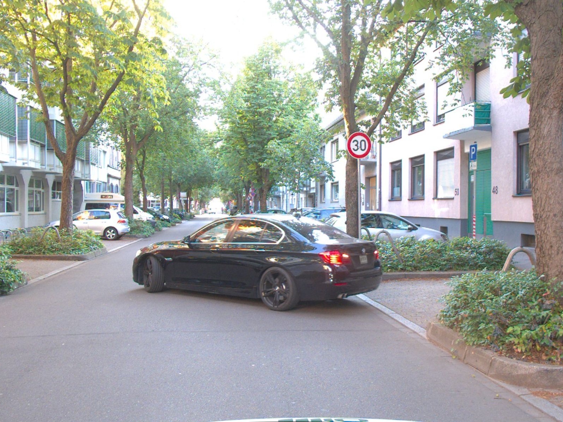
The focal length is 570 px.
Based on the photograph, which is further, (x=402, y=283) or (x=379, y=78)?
(x=379, y=78)

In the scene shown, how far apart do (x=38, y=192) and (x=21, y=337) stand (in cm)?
3235

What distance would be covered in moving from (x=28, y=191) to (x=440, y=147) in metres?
22.8

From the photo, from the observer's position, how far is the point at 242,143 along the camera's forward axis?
42.7 m

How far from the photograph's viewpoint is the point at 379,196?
3200 centimetres

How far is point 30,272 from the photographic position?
14216mm

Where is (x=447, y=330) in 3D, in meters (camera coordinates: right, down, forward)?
(1.90, 1.30, 6.47)

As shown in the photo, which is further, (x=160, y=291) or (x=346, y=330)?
(x=160, y=291)

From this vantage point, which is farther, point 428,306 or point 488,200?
point 488,200

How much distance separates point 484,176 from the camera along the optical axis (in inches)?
799

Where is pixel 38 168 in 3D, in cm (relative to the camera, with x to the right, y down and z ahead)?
(-1288, -215, 3033)

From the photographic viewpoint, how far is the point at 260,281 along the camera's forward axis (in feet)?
29.4

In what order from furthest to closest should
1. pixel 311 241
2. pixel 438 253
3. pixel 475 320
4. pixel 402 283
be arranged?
pixel 438 253 > pixel 402 283 > pixel 311 241 > pixel 475 320

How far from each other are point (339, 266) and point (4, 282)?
6.50m

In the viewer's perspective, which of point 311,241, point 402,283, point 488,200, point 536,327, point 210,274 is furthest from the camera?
point 488,200

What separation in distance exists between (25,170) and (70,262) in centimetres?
1703

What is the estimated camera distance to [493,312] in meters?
5.57

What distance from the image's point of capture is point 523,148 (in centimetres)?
1752

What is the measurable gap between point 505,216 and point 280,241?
459 inches

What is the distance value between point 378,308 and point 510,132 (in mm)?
11160

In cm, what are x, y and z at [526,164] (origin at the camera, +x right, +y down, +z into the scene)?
(774, -139, 1775)

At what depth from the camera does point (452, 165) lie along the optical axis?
2265cm

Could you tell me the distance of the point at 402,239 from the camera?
14.7 m
